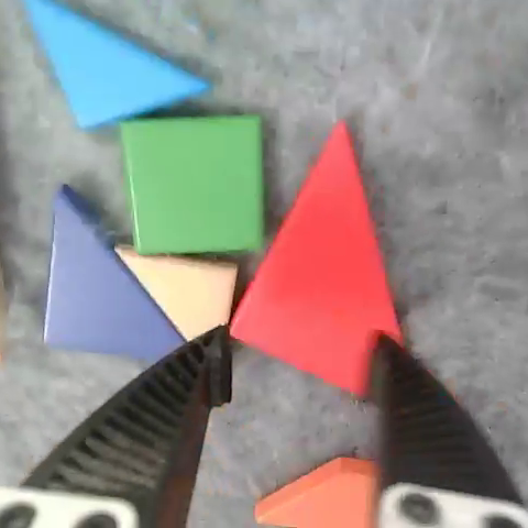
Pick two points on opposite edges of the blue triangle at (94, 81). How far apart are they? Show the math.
Actual size: about 2.2 cm
Edge pixels: (75, 117), (120, 35)
Size in the image = sqrt((120 - 75)^2 + (117 - 35)^2) = 94 px
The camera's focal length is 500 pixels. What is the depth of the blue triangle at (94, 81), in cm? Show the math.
Distance from the camera = focal length * actual size / size in the image = 500 * 2.2 / 94 = 11.7 cm
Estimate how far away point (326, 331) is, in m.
0.142
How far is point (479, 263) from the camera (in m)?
0.144
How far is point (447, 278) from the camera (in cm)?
14.6
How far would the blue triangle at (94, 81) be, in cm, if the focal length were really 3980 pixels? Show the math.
Distance from the camera = focal length * actual size / size in the image = 3980 * 2.2 / 94 = 93.1 cm
